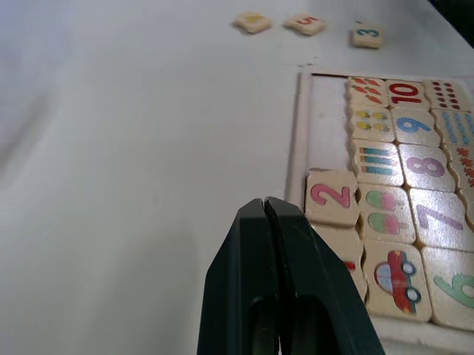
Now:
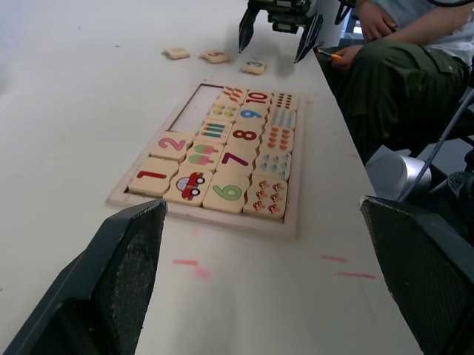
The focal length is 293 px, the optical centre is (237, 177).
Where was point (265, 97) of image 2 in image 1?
[415, 90]
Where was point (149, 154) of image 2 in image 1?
hidden
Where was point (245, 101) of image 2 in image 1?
[391, 101]
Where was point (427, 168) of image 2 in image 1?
out of view
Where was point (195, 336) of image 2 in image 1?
out of view
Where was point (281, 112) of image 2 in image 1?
[453, 118]
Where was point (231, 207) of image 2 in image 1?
out of view
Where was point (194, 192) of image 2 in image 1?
[411, 295]
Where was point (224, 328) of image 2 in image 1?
out of view
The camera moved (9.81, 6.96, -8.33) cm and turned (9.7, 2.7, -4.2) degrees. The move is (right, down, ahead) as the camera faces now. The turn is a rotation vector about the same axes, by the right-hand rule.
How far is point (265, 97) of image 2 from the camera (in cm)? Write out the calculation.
Same point in image 1: (415, 90)
Lens distortion: small
Without the rotation = (415, 90) rotated by (-9.7, -2.7, 4.2) degrees = (395, 155)
Parallax in x = 395 - 265 = 130 px
Pixels from centre = 395 - 237 = 158 px
Depth = (focal length * move right - pixels from centre * move ahead) / parallax = (293 * 9.81 - 158 * (-8.33)) / 130 = (2874.33 - (-1316.14)) / 130 = 4190.47 / 130 = 32.2 cm
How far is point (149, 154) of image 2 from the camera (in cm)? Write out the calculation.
Same point in image 1: hidden, so can't triangulate
Depth by eye ≈ 23.9 cm
